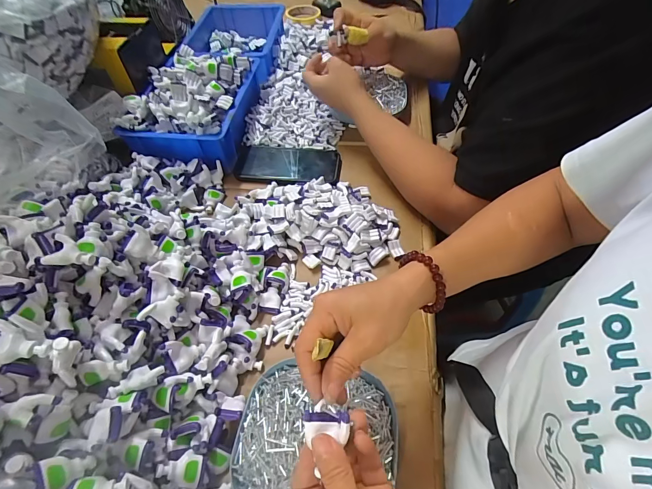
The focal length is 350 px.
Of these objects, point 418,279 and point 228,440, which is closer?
point 418,279

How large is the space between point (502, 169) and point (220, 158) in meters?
0.409

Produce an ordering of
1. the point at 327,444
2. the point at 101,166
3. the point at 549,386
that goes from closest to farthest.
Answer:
1. the point at 549,386
2. the point at 327,444
3. the point at 101,166

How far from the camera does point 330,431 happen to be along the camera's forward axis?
23.6 centimetres

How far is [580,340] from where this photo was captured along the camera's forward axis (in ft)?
0.606

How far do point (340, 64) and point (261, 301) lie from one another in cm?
37.7

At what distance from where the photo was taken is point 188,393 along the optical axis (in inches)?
13.31

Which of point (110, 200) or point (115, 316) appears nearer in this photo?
point (115, 316)

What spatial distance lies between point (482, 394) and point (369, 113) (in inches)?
16.27

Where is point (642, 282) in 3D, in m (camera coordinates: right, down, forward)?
(0.153, 0.018, 0.170)

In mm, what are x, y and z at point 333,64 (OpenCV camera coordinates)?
(11, -282, 553)

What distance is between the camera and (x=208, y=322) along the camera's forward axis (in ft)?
1.268

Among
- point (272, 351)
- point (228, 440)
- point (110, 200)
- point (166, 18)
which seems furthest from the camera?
point (166, 18)

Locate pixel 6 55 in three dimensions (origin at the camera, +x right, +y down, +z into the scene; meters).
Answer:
(-0.415, -0.245, 0.458)

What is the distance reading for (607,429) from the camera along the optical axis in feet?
0.538

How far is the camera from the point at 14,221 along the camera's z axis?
0.338 meters

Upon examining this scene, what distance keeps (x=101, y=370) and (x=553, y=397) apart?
1.119ft

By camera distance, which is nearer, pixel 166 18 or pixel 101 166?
pixel 101 166

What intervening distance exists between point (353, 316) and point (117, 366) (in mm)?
220

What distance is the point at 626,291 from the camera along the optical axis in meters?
0.174

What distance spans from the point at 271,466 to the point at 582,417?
23.9 cm

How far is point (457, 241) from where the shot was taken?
311 mm

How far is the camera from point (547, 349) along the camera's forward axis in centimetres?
20.3
